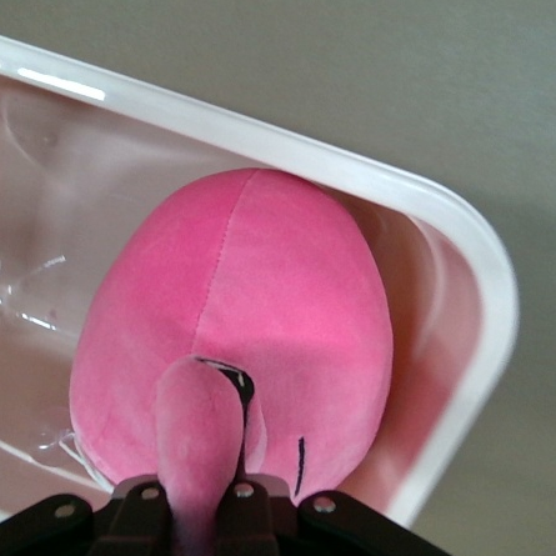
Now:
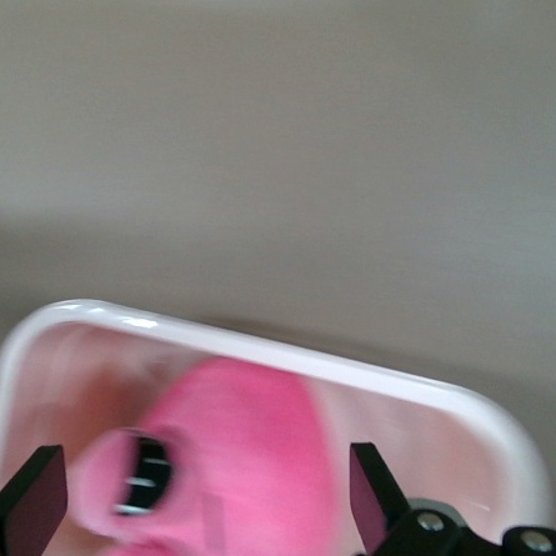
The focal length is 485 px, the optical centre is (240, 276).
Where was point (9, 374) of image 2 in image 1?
out of view
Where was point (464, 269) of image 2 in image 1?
[462, 37]
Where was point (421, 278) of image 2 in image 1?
[402, 45]
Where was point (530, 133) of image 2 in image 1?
out of view
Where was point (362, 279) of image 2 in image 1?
[322, 39]
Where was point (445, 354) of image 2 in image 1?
[412, 155]
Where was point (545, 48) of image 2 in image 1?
out of view
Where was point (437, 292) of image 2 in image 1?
[420, 69]
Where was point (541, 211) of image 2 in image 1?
out of view
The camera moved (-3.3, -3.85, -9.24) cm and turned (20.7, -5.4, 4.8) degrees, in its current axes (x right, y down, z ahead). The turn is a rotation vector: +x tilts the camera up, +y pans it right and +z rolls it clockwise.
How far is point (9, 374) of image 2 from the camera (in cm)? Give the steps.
Same point in image 1: out of view, so can't triangulate
Depth ≈ 32.4 cm
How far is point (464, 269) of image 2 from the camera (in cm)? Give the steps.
Same point in image 1: (462, 37)
Lens distortion: small
Corrected for the turn = (462, 37) rotated by (-20.7, 5.4, -4.8) degrees = (479, 205)
Disparity in y = 205 - 269 = -64 px
Pixels from centre = 205 - 276 = -71 px
Depth = (focal length · move down - pixels from centre · move ahead) / disparity = (485 · (-3.85) - (-71) · (-9.24)) / (-64) = (-1867.25 - 656.04) / (-64) = -2523.29 / (-64) = 39.4 cm
